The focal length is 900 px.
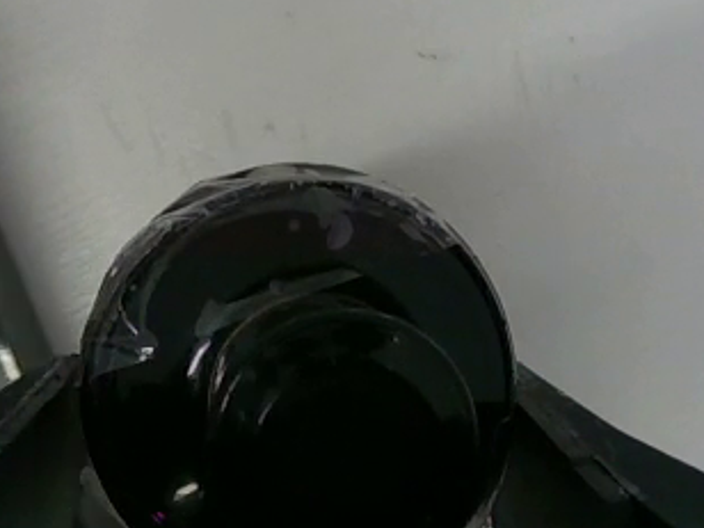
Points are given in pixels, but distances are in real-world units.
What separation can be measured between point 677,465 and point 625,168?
0.693ft

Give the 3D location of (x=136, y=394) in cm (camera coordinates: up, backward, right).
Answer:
(-1.5, -10.5, -2.6)

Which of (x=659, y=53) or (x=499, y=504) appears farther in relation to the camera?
(x=659, y=53)

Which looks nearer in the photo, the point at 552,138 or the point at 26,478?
the point at 26,478

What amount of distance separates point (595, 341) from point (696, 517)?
21.3 cm

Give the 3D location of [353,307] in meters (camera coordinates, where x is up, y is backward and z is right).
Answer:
(-0.005, -0.104, 0.000)

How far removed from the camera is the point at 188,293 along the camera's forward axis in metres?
0.106

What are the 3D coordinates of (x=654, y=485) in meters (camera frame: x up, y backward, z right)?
(-0.022, -0.092, 0.030)

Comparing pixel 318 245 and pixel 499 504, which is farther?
pixel 499 504

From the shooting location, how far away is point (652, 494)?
0.289ft

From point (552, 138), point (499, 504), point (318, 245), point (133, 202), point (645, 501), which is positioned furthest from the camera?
point (552, 138)

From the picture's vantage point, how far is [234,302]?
0.345ft

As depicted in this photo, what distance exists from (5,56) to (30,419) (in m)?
0.184

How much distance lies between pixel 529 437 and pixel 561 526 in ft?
0.050

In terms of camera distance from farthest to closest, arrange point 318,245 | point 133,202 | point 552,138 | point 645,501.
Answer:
1. point 552,138
2. point 133,202
3. point 318,245
4. point 645,501

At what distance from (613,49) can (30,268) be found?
0.195 meters

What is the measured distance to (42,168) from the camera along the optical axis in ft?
0.868

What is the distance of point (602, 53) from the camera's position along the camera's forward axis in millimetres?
293

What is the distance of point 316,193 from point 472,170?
18.0 centimetres

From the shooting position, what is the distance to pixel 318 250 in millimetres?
107

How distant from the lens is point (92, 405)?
0.109m

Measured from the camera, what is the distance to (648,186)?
294mm

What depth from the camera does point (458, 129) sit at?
285mm
